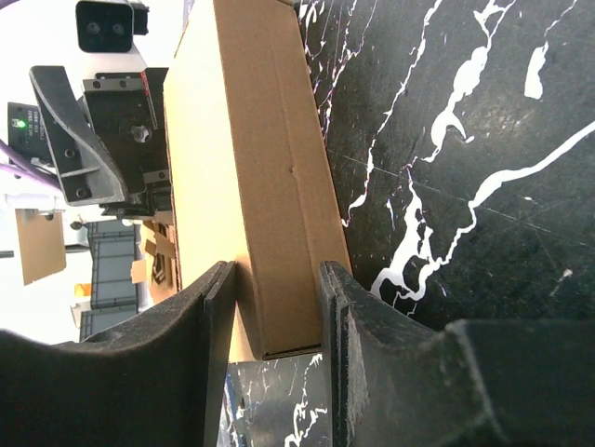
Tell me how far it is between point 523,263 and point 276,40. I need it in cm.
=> around 15.4 cm
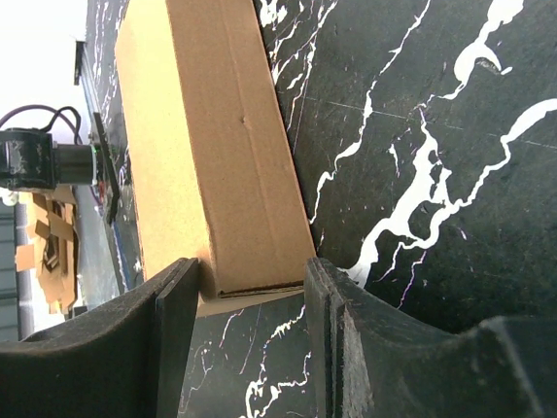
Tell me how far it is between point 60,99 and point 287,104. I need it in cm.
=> around 79.4 cm
